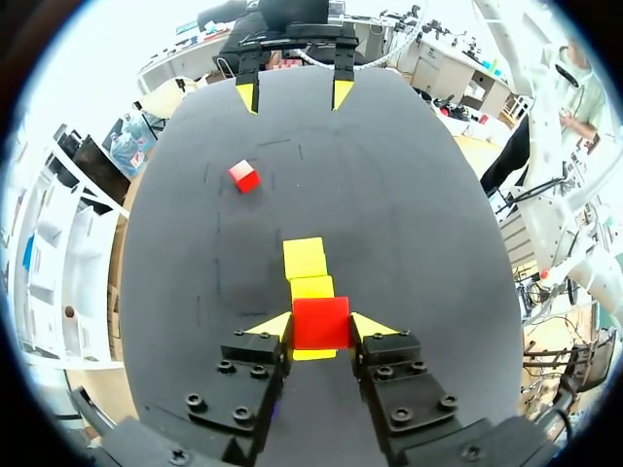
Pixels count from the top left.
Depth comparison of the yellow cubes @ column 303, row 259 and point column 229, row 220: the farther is point column 229, row 220.
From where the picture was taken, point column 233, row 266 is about 9 inches away.
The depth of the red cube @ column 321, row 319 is 4 inches.
